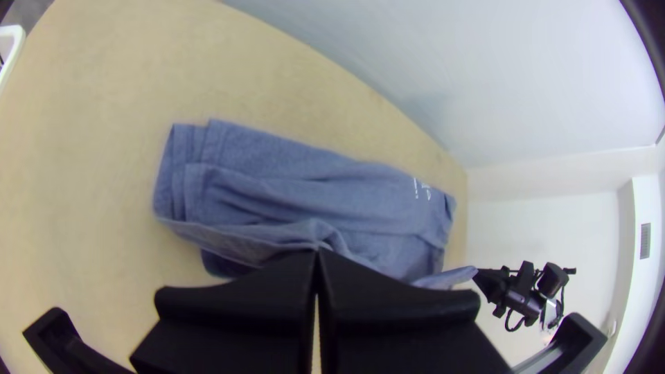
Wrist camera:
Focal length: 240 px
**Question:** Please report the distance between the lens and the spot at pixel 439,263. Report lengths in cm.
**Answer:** Close to 52.0 centimeters.

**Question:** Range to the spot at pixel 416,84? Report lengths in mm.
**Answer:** Roughly 548 millimeters from the viewpoint.

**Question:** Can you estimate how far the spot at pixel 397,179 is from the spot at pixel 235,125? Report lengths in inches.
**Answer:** Approximately 11.8 inches.

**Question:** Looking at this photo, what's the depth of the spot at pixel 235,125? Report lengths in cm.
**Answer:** Its depth is about 24.8 centimeters.

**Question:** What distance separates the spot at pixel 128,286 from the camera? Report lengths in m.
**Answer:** 0.164 meters from the camera.

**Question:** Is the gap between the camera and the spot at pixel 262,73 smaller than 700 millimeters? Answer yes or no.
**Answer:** Yes

